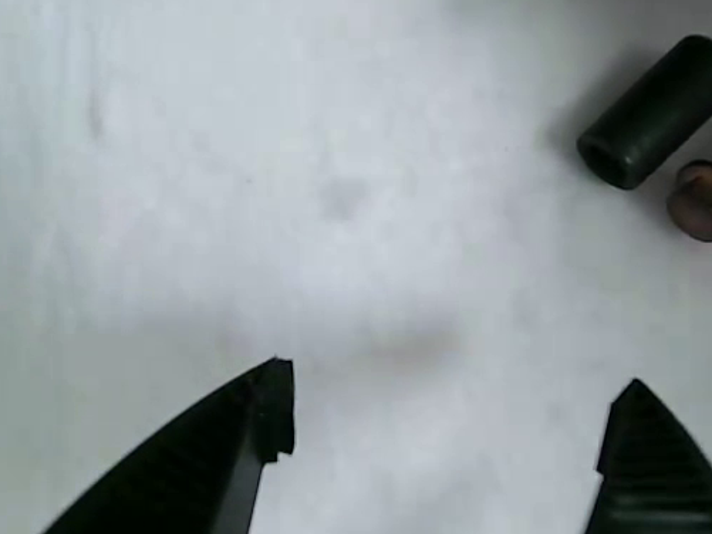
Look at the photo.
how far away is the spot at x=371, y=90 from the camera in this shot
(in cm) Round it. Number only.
18
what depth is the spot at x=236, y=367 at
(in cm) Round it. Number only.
17
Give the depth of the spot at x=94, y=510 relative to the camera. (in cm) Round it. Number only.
9
